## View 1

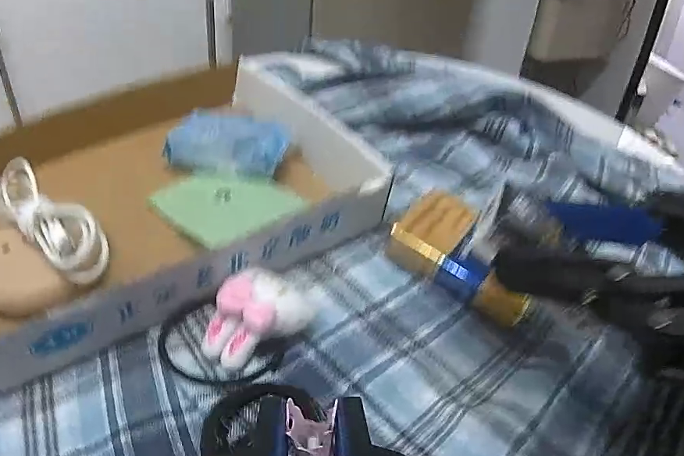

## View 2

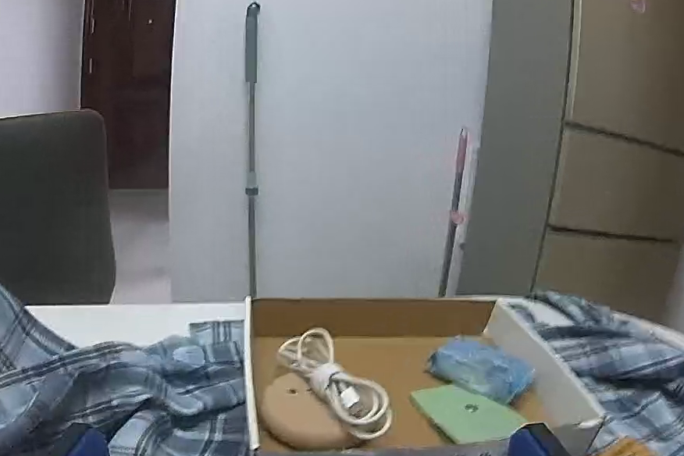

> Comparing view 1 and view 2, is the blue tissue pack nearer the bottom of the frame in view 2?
Yes
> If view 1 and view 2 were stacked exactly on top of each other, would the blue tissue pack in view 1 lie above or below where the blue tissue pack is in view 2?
Above
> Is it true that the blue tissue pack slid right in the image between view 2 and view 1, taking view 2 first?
No
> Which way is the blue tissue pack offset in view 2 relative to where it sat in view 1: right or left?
Right
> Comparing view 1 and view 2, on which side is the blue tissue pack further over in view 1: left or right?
Left
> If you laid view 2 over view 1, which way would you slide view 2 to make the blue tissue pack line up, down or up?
Up
